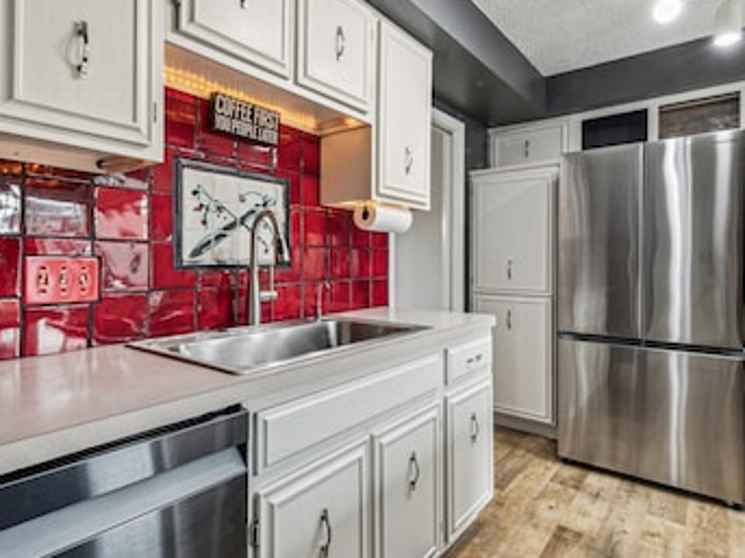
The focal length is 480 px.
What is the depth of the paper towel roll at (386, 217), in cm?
210.5
